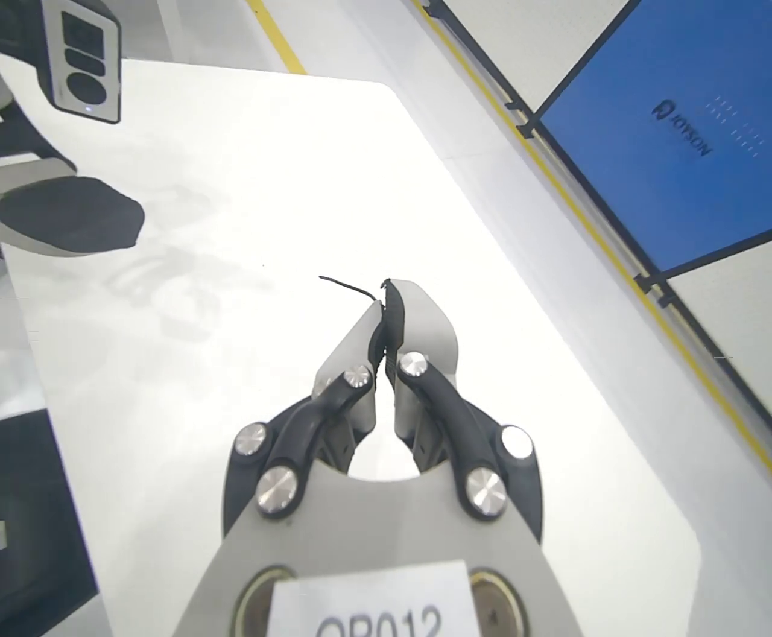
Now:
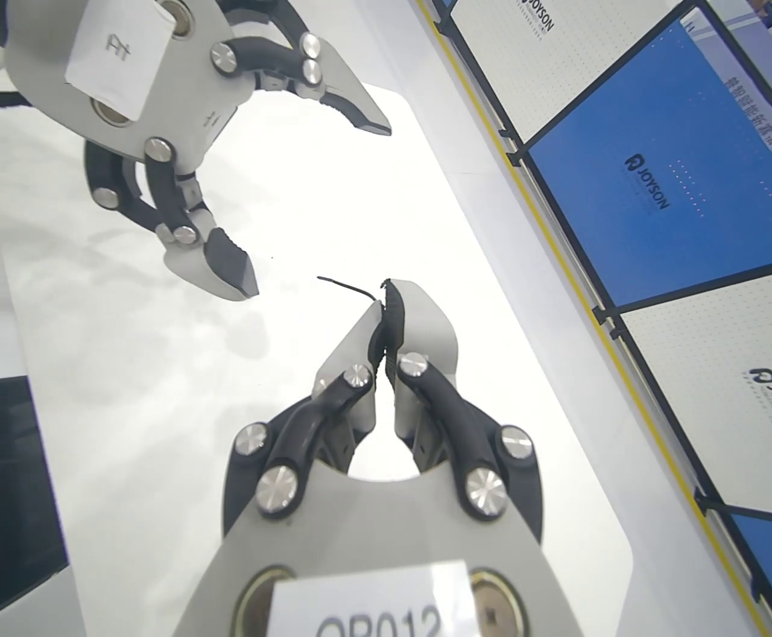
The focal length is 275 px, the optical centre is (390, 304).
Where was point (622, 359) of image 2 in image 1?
[676, 329]
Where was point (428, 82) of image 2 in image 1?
[424, 69]
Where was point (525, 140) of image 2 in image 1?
[534, 109]
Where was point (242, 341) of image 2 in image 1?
[240, 348]
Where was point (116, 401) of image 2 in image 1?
[125, 415]
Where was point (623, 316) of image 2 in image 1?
[672, 281]
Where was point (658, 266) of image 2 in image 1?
[707, 220]
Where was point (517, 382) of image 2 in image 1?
[542, 362]
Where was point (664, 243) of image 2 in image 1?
[711, 194]
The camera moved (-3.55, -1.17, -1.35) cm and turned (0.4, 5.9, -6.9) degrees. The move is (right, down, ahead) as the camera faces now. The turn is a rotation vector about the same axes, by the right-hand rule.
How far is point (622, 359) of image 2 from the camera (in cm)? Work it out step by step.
Match in image 1: (676, 329)
Lens distortion: small
Corrected for the turn = (676, 329) rotated by (-0.4, -5.9, 6.9) degrees = (618, 358)
Disparity in x = 618 - 622 = -4 px, too small to triangulate
Estimated depth: about 192.3 cm
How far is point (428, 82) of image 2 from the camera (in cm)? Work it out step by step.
Match in image 1: (424, 69)
Lens distortion: small
Corrected for the turn = (424, 69) rotated by (-0.4, -5.9, 6.9) degrees = (423, 79)
Disparity in x = 423 - 428 = -5 px, too small to triangulate
Estimated depth: about 189.4 cm
